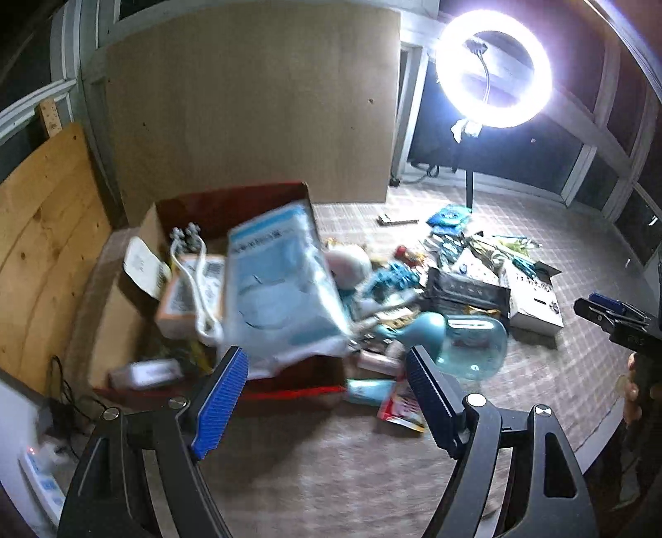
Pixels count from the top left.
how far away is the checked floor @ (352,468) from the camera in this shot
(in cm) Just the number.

20.8

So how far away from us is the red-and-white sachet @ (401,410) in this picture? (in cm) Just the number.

24.0

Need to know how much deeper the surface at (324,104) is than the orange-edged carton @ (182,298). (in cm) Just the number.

10.5

